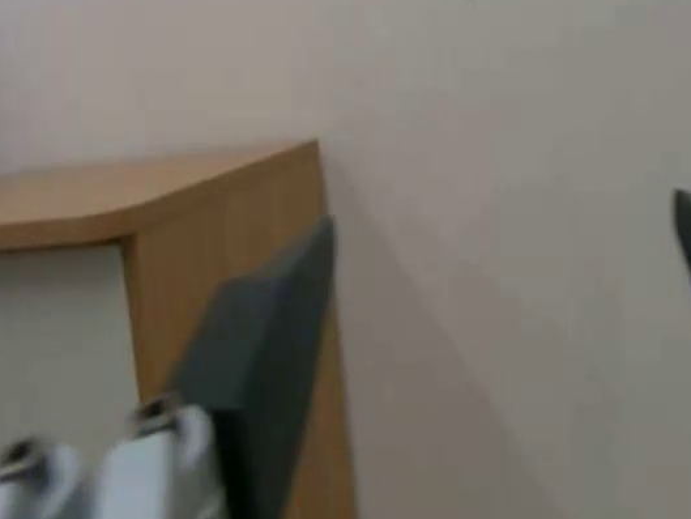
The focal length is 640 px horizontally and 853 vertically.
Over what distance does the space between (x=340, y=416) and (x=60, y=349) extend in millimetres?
356

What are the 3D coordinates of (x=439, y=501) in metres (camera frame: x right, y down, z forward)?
(0.112, 0.210, 0.751)

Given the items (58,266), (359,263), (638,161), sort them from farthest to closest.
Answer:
(359,263) > (638,161) > (58,266)

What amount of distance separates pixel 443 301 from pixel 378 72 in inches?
7.94

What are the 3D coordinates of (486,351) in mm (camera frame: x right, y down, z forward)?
(157, 76, 699)

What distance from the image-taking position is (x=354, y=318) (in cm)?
74.2

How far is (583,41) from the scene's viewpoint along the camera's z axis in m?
0.61

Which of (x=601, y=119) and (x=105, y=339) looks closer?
(x=105, y=339)

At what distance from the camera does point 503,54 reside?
63.5 cm

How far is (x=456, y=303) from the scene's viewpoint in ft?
2.30

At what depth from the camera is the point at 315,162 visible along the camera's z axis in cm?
69.9

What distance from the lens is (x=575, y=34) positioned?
60.8 centimetres

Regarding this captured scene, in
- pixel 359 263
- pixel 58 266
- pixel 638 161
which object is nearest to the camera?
pixel 58 266

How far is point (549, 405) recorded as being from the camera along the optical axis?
687 millimetres

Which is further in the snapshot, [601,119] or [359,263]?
[359,263]

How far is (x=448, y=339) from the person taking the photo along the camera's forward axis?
0.71 m

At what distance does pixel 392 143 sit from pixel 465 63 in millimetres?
103

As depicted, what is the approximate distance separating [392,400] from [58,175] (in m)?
0.40

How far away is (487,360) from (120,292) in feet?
1.35

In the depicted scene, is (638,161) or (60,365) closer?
(60,365)

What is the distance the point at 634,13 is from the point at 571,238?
186mm

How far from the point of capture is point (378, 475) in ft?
2.52

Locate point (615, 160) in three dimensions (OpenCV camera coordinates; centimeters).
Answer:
(27.9, -7.6, 61.7)
